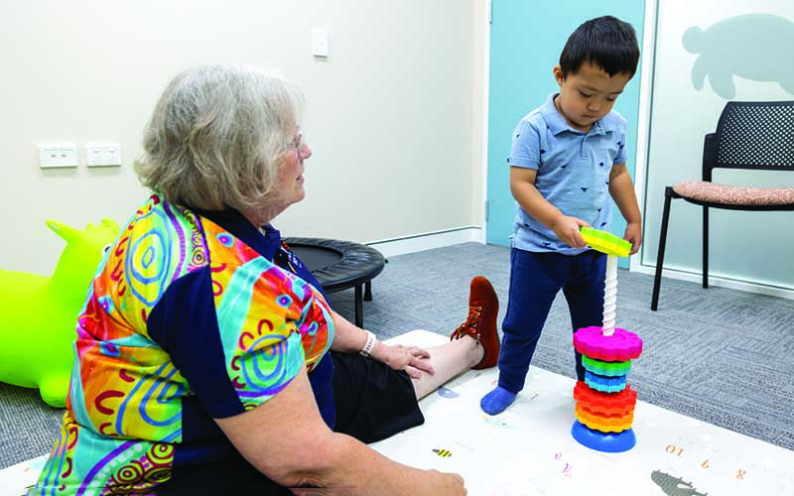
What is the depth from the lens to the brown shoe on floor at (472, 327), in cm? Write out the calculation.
Edge pixels: (476, 275), (479, 369)
Actual span across the line of sight ~ 27.9 cm
Apparent span = sqrt((479 - 476)**2 + (369 - 275)**2) = 94 px
Focal length ~ 570 px
Distance = focal length * actual span / apparent span = 570 * 27.9 / 94 = 169.2 cm
